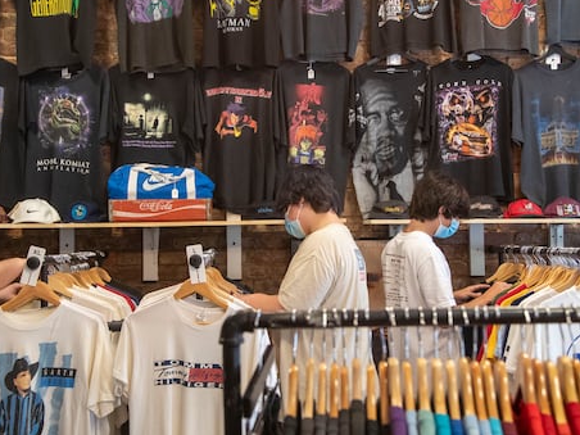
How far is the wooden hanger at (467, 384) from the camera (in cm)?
143.1
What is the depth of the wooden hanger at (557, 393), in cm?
141.6
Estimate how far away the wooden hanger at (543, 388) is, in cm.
142.7
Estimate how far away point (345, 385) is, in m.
1.477
